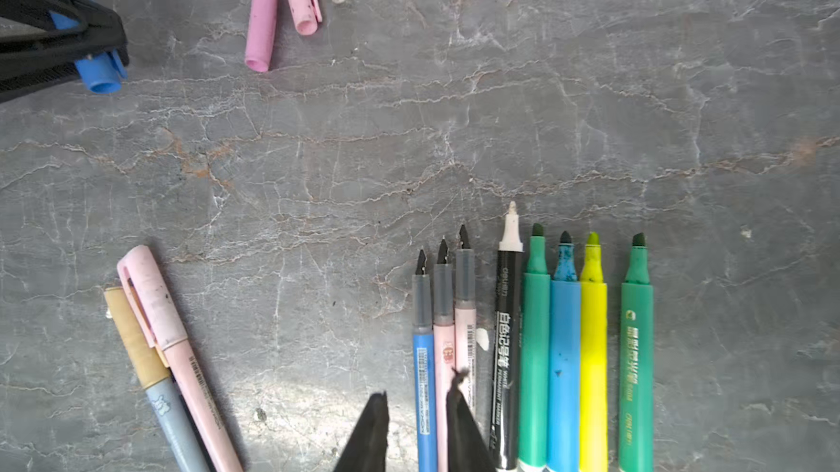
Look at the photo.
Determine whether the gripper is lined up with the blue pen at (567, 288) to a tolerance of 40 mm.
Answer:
no
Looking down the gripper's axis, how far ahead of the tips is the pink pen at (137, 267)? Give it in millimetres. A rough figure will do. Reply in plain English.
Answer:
The gripper's remaining advance to be level with the pink pen at (137, 267) is 94 mm.
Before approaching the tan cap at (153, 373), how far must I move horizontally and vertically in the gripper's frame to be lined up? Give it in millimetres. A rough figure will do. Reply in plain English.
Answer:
To line the gripper up with the tan cap at (153, 373) in its own frame, it should move 143 mm left and 60 mm down.
